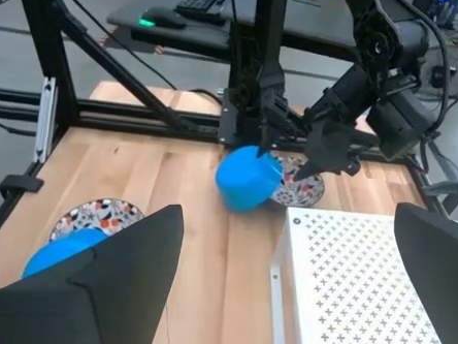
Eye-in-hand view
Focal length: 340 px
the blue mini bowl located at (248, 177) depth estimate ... 20.9 inches
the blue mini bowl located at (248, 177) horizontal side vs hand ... left
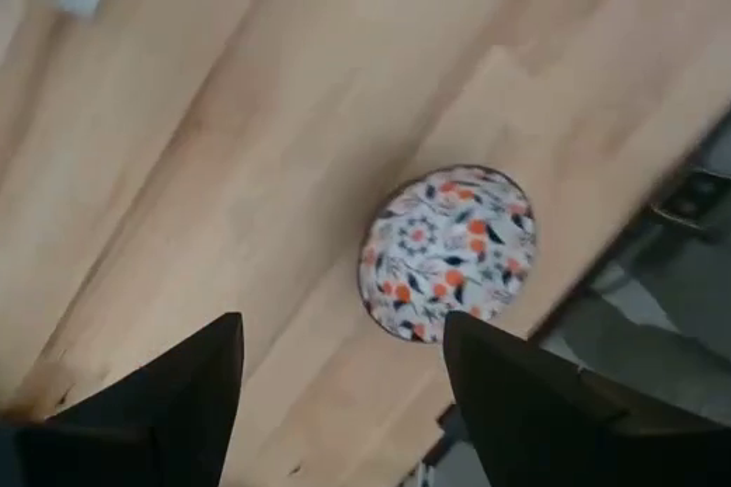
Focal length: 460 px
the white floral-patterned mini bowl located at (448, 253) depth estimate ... 13.1 inches
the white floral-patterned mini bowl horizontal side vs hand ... right
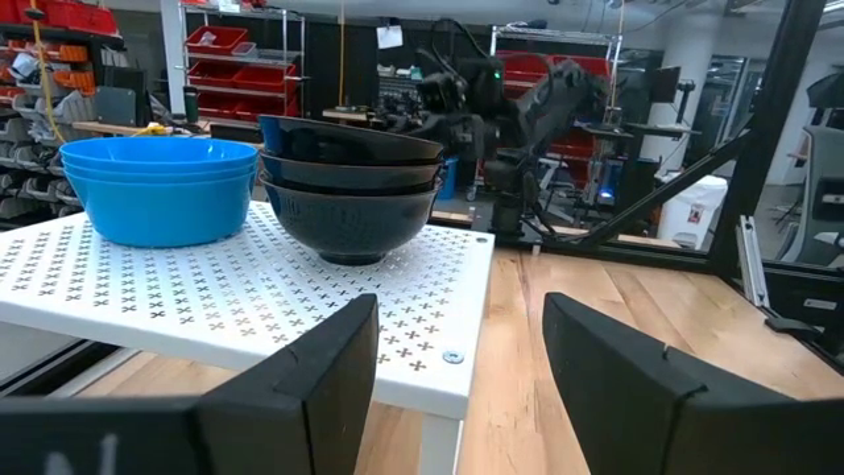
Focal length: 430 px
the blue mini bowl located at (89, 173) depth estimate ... 10.0 inches
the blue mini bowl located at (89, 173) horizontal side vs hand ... left
